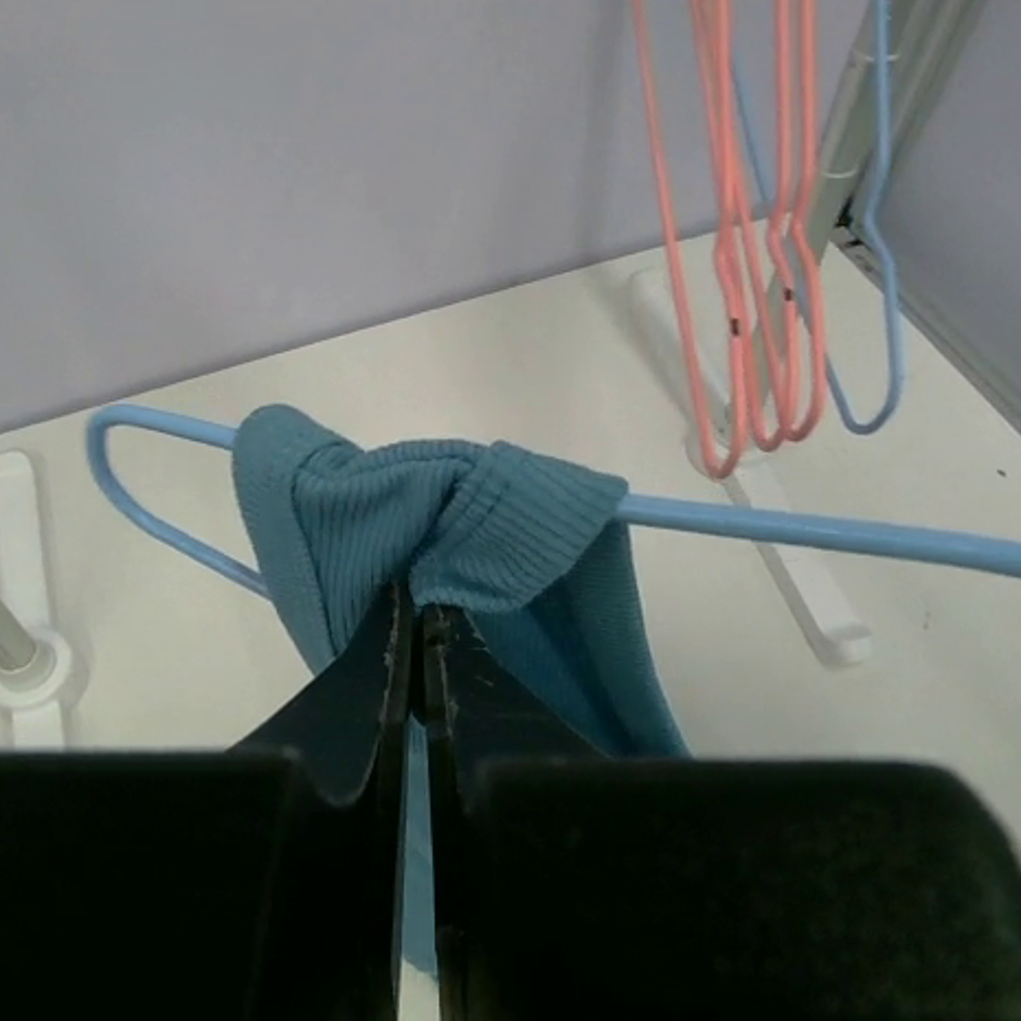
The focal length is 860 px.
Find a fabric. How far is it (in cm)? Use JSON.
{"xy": [501, 532], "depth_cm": 13.5}
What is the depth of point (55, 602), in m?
0.595
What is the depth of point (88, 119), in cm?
51.9
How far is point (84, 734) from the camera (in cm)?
54.1
